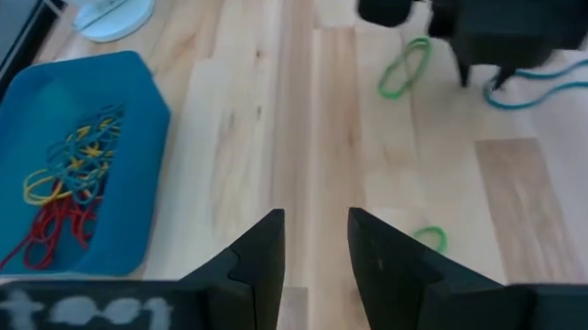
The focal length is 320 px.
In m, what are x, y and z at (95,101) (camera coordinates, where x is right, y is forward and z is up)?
(-0.200, 0.316, 0.064)

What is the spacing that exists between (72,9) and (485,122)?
1.725ft

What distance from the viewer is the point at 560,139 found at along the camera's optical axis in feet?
0.81

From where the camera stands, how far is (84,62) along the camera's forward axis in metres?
0.28

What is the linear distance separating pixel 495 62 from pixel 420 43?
0.516 feet

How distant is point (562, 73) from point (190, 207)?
336 mm

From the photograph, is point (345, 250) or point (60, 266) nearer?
point (345, 250)

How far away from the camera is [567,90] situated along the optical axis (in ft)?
0.86

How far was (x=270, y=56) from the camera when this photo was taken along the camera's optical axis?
13.19 inches

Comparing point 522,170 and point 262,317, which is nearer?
point 262,317

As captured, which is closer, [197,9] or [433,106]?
[433,106]

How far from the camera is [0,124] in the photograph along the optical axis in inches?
10.26

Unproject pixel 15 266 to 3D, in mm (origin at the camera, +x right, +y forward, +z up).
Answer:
(-225, 250, -82)

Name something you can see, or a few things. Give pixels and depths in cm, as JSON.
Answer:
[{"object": "bin", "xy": [142, 200], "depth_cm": 25.0}]

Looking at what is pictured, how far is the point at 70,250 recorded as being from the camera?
0.856 ft

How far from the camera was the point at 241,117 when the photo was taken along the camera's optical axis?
0.30 m

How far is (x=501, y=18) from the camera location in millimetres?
152

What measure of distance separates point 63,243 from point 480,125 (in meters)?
0.36
